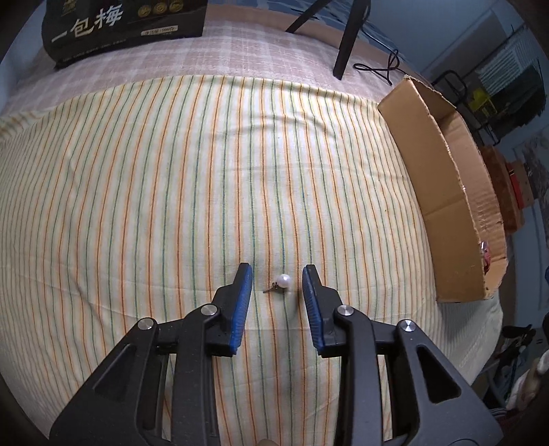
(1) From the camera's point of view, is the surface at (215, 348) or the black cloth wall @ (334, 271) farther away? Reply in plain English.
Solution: I can't answer that: there isn't a black cloth wall in the photo.
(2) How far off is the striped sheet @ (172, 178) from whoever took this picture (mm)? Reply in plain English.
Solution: Estimated at 125 mm.
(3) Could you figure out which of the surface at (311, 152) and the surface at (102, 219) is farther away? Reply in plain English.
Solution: The surface at (311, 152), it's more distant.
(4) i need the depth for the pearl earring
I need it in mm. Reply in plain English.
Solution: Looks like 126 mm.
